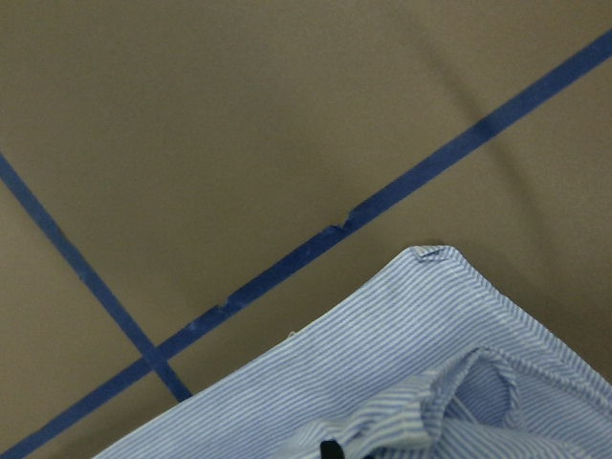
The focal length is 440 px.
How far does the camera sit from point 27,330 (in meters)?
0.256

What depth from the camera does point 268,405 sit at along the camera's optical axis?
229 millimetres

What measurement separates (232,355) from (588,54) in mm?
222

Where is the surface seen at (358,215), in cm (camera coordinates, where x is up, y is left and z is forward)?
(0.6, -2.5, 21.7)

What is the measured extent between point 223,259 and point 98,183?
7.8cm

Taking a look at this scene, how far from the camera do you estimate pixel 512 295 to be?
0.213 meters

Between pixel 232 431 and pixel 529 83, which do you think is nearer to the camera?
pixel 529 83

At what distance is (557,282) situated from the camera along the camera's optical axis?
0.209 meters

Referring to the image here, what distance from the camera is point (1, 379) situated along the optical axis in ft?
0.870

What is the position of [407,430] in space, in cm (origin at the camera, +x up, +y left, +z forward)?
(-7.5, -3.7, 16.4)

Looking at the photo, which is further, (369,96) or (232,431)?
(232,431)

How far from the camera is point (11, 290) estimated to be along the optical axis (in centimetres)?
25.3

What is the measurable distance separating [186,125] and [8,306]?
153 mm

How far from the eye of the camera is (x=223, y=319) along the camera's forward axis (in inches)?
9.35

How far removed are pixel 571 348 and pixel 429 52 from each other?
0.510 ft

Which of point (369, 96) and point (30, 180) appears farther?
point (30, 180)

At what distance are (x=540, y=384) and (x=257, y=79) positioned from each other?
0.630ft

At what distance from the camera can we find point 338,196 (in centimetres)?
21.6

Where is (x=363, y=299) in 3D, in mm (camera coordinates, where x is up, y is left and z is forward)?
(-35, -28, 216)

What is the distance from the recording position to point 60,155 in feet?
0.765

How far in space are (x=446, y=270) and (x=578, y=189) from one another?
6.9cm
